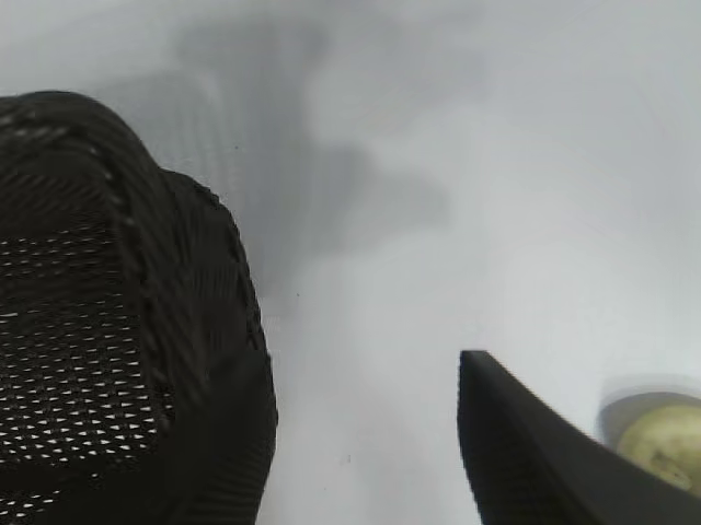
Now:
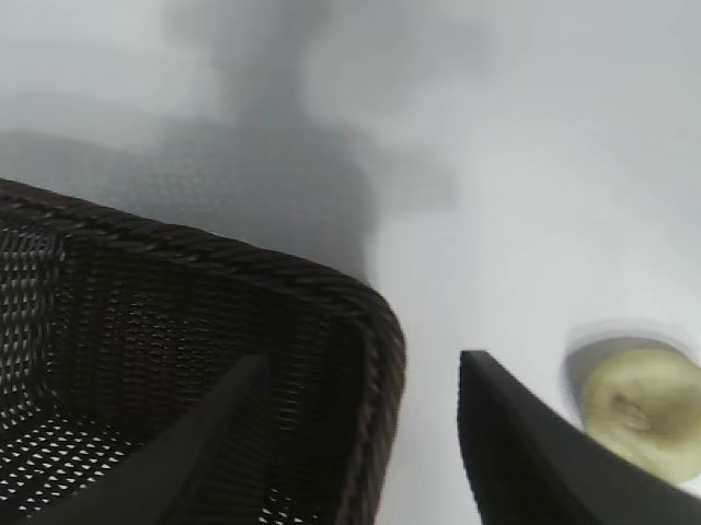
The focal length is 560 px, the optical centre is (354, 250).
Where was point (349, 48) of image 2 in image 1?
[391, 93]
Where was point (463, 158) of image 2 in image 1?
[501, 204]
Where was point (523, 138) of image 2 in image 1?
[561, 188]
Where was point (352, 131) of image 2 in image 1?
[390, 173]
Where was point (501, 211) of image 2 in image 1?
[538, 259]
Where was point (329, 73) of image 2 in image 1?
[369, 116]
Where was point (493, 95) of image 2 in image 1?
[532, 145]
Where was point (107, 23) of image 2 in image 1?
[152, 57]
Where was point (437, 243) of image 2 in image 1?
[472, 287]
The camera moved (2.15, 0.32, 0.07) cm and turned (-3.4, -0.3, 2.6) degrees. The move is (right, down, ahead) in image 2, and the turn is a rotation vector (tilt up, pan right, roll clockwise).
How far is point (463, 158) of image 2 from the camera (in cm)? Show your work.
Match in image 1: (501, 204)
Lens distortion: small
Without the rotation = (501, 204) rotated by (3.4, 0.3, -2.6) degrees = (502, 163)
Parallax in x = 502 - 463 = 39 px
Pixels from centre = 502 - 354 = 148 px
Depth = (focal length · move right - pixels from centre · move ahead) / parallax = (560 · 2.15 - 148 · 0.07) / 39 = (1204 - 10.36) / 39 = 1193.64 / 39 = 30.6 cm
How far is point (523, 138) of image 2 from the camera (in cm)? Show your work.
Match in image 1: (561, 188)
Lens distortion: small
Without the rotation = (561, 188) rotated by (3.4, 0.3, -2.6) degrees = (562, 144)
Parallax in x = 562 - 523 = 39 px
Pixels from centre = 562 - 354 = 208 px
Depth = (focal length · move right - pixels from centre · move ahead) / parallax = (560 · 2.15 - 208 · 0.07) / 39 = (1204 - 14.56) / 39 = 1189.44 / 39 = 30.5 cm
